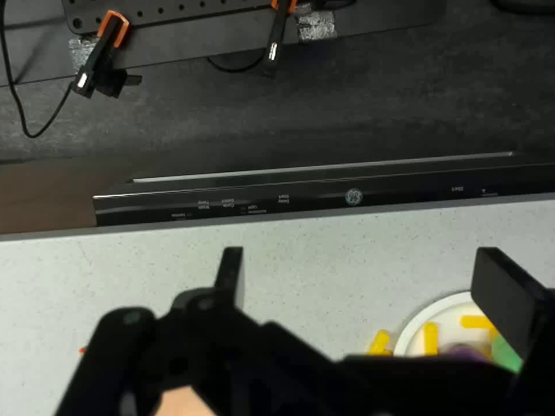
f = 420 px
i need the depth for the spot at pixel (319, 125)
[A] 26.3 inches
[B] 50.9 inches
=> [B]
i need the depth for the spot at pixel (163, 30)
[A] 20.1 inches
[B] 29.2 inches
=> [A]
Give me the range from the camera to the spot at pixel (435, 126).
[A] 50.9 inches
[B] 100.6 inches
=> [A]
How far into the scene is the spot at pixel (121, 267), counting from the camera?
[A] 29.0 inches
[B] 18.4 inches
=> [B]
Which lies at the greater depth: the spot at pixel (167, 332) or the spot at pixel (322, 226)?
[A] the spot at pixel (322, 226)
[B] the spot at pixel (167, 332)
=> [A]
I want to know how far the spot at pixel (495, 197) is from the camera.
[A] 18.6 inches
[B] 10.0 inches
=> [A]
